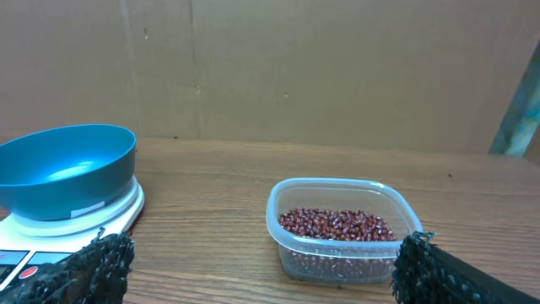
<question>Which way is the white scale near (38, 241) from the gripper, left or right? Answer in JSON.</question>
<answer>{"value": "left"}</answer>
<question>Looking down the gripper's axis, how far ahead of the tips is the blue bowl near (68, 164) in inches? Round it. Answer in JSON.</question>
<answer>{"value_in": 11}</answer>
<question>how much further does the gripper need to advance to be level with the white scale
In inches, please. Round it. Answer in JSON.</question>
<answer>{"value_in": 6}</answer>
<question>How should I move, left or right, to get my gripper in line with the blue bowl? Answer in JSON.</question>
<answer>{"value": "left"}</answer>
